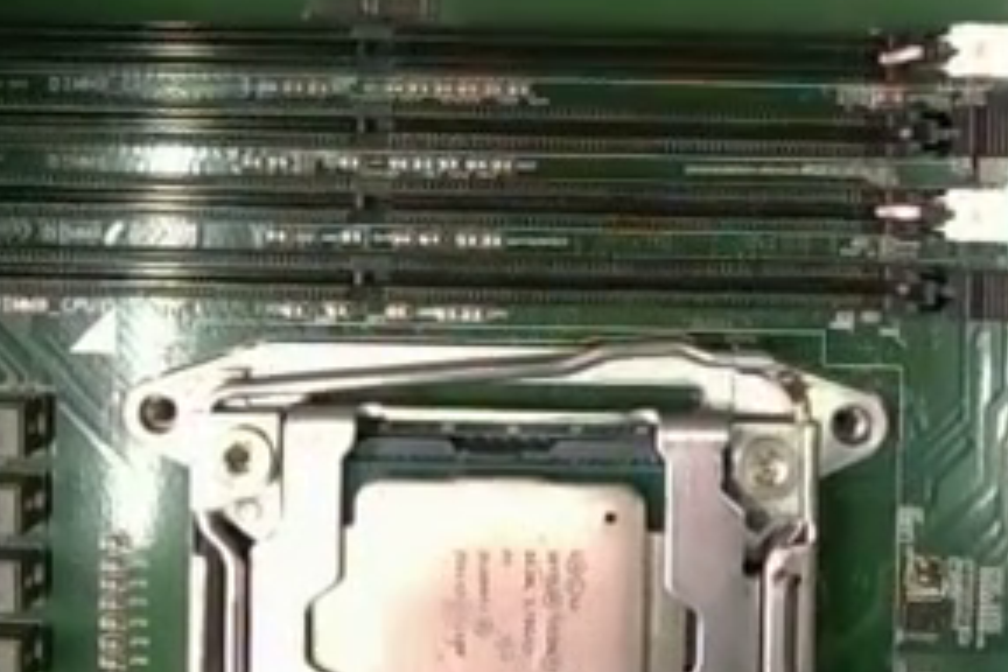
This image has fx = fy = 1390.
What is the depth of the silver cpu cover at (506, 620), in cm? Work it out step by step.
Physical size: about 8.2 cm
Edges: (195, 617), (811, 623)
Size in pixels = sqrt((811 - 195)^2 + (623 - 617)^2) = 616 px
Distance = focal length * physical size / size in pixels = 1390 * 8.2 / 616 = 18.5 cm
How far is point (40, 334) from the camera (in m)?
0.188
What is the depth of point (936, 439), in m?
0.189
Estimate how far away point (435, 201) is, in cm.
18.6
